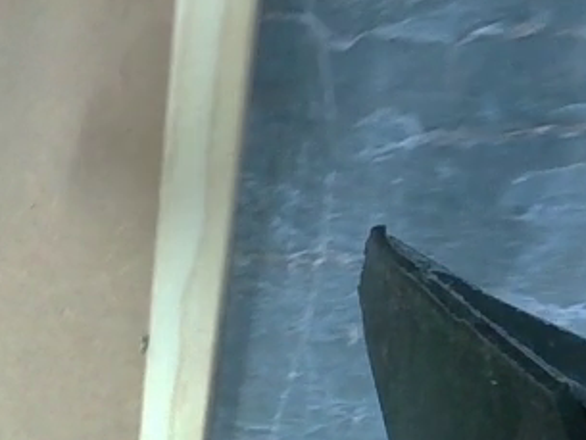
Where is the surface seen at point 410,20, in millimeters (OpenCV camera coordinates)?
(23, -41, 174)

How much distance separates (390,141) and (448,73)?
1.8 cm

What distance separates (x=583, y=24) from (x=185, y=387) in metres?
0.119

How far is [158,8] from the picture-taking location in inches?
6.72

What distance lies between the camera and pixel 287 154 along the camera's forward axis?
0.610 feet

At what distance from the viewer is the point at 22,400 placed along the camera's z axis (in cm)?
21.5

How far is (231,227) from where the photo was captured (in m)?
0.191

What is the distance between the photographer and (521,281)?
19.4cm

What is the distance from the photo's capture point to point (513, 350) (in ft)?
0.322

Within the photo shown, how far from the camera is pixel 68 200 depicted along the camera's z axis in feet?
0.629

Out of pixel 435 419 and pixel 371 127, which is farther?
pixel 371 127

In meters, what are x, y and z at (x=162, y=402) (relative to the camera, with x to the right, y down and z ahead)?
(-0.033, 0.045, 0.206)

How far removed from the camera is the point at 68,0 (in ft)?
0.555

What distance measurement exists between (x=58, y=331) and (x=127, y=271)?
0.026 m

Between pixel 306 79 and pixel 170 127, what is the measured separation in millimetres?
32

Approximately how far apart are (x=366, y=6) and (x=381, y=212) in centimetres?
4.5

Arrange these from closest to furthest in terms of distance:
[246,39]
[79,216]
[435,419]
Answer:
[435,419], [246,39], [79,216]

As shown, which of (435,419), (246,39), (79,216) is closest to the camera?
(435,419)

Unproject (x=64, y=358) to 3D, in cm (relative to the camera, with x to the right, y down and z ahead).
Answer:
(-5.9, 3.6, 21.0)

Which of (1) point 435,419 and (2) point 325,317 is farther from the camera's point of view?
(2) point 325,317

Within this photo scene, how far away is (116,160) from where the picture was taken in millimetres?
187

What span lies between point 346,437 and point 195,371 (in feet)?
0.136
